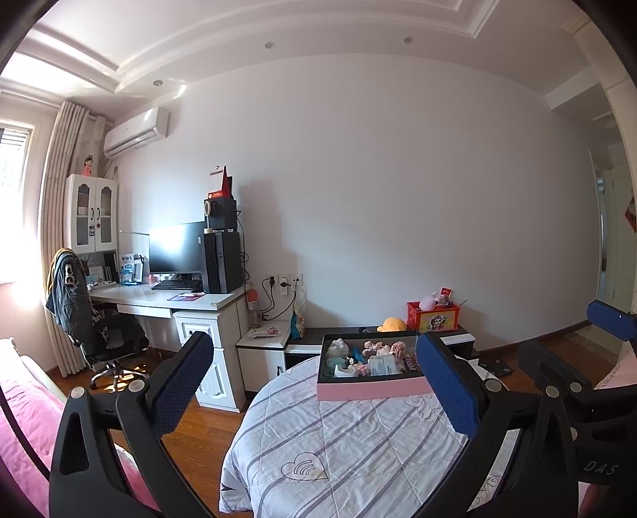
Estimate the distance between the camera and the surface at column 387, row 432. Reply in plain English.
Relative to the camera, the surface at column 387, row 432 sits at a depth of 1.1 feet.
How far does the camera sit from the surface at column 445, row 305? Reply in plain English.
The camera is separated from the surface at column 445, row 305 by 4.9 feet.
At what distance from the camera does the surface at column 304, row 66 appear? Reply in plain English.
The distance between the lens and the surface at column 304, row 66 is 5.1 feet.
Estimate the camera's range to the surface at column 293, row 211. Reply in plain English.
The distance from the camera to the surface at column 293, row 211 is 5.5 feet.
